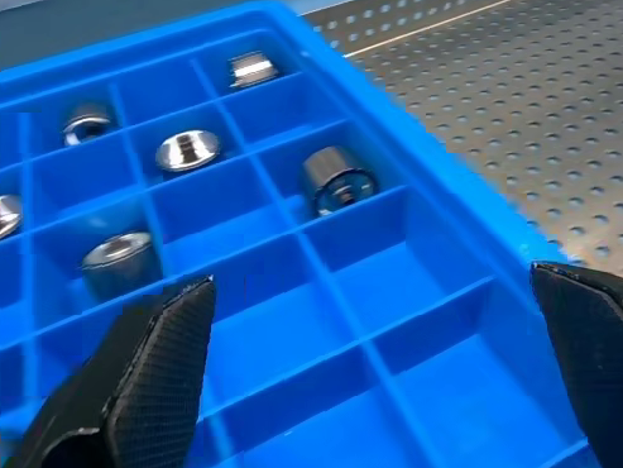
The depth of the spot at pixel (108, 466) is 6.3cm.
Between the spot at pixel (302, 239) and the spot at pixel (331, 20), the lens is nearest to the spot at pixel (302, 239).
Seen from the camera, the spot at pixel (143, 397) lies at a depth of 7.1cm.
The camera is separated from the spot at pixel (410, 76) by 39.6cm.
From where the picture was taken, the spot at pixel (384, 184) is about 22.8cm away.
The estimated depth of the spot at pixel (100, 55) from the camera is 25.5cm.
